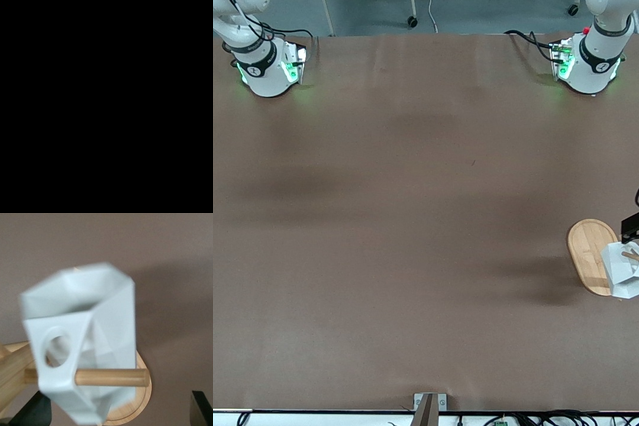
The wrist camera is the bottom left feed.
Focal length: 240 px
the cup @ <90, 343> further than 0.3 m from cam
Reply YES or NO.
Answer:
NO
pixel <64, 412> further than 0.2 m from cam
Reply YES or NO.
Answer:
YES
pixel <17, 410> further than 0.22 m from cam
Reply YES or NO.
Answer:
YES
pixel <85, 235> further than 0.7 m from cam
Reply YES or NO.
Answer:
NO
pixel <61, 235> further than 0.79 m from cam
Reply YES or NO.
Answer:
NO
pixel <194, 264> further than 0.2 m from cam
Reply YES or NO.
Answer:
YES
